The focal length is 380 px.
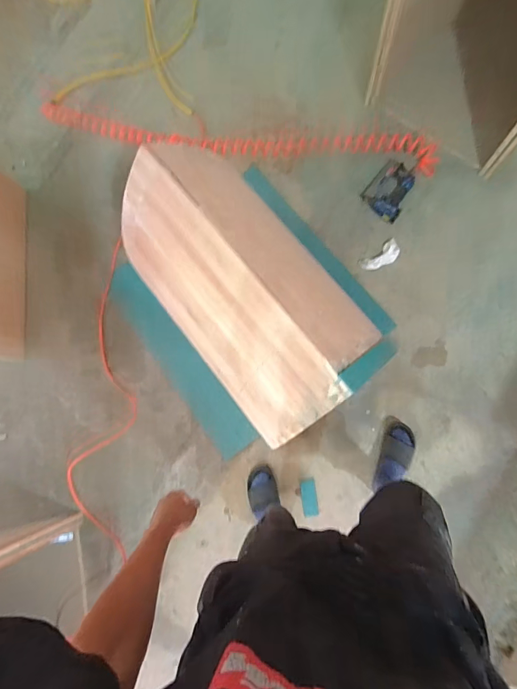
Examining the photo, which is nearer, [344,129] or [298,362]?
[298,362]

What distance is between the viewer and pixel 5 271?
4.923 feet

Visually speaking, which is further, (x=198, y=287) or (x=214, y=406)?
(x=214, y=406)

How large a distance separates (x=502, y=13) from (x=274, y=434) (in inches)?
80.14

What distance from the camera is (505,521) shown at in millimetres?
1263

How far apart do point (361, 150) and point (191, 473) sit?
1.43 m

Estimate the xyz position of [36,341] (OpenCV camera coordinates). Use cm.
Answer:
(-90.5, -1.2, 154.2)

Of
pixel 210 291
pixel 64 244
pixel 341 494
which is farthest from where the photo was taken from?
pixel 64 244

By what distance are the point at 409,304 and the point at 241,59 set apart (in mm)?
1279

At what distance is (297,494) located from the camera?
4.441 ft

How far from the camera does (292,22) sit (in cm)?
160.5

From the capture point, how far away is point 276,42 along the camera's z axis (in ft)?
5.28

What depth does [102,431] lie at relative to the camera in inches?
56.04

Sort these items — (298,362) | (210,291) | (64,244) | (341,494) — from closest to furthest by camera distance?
(298,362)
(210,291)
(341,494)
(64,244)

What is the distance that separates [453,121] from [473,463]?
1.32 m

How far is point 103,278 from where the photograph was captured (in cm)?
156.7

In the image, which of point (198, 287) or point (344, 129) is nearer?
point (198, 287)

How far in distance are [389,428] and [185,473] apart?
76.2cm

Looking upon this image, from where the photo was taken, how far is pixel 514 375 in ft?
4.42

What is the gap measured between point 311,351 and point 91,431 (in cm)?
97.8

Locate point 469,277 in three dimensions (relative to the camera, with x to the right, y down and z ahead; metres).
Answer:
(0.803, -0.253, 1.433)

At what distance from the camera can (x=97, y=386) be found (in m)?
1.49

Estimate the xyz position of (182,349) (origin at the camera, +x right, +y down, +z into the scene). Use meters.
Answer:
(-0.296, 0.020, 1.476)
